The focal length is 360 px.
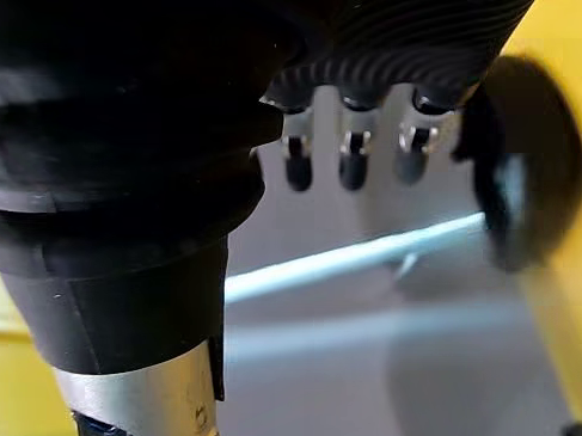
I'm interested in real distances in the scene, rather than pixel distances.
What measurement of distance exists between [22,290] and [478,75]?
0.122 meters

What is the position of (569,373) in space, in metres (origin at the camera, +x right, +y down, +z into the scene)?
(0.214, 0.120, 0.266)

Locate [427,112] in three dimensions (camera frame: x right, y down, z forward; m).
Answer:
(0.056, -0.043, 0.147)

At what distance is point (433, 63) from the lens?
0.315ft

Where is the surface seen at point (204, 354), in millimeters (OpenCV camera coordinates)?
(-18, 28, 74)

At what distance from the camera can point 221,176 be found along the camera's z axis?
6.2 centimetres

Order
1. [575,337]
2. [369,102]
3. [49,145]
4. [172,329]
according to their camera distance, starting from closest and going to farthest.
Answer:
[49,145], [172,329], [369,102], [575,337]

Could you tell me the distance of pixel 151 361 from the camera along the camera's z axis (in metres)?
0.067

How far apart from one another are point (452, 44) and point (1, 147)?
9.3 cm

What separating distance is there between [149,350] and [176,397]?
0.049ft

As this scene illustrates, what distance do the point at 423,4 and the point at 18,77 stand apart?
2.83 inches

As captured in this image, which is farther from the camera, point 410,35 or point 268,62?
point 410,35

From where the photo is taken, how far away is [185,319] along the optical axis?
6.6 cm

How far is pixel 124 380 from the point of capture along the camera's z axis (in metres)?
0.067

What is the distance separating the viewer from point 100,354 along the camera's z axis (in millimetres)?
64

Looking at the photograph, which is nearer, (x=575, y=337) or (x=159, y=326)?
(x=159, y=326)

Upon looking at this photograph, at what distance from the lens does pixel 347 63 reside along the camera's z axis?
9.3 centimetres

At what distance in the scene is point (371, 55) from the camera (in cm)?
9.0

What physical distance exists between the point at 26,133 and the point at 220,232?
2.9 cm

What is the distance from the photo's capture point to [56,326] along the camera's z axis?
0.062 meters

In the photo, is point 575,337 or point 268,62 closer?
point 268,62

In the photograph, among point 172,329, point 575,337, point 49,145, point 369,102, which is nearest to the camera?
point 49,145

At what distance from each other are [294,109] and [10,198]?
96 millimetres
